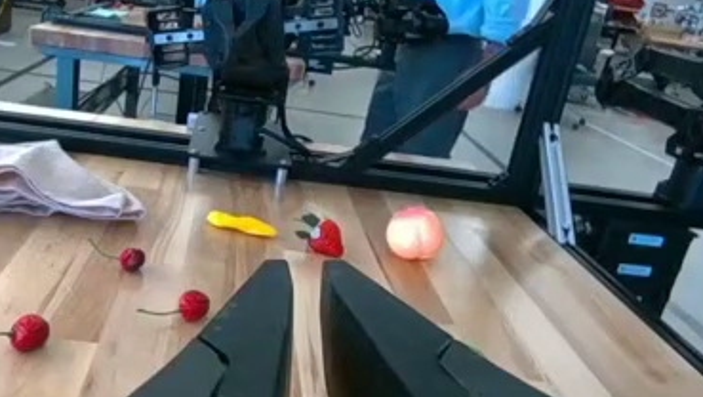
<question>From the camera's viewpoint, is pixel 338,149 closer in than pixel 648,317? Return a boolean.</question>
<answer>false</answer>
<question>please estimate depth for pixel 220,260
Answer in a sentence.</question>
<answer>It's about 50.4cm away.</answer>
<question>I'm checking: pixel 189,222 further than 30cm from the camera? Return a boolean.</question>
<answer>true</answer>
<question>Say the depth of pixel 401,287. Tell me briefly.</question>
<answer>About 53.2cm.</answer>
